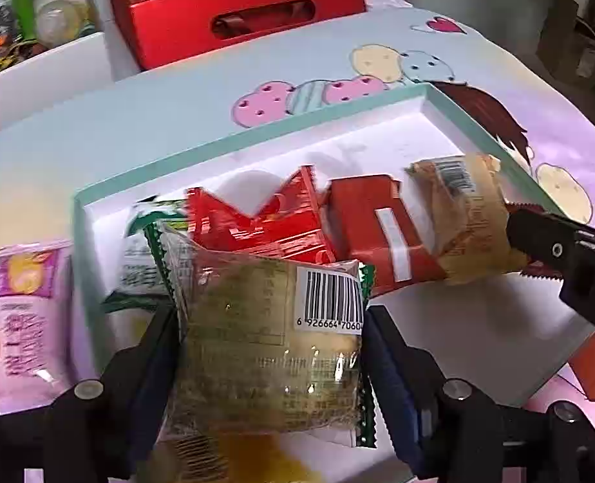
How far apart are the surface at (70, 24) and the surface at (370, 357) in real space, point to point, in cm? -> 50.2
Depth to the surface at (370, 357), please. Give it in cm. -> 10.7
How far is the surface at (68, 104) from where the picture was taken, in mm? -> 327
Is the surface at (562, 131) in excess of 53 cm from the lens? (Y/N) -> N
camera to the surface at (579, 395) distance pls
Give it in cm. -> 18.9
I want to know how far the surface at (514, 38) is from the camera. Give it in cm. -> 124.8
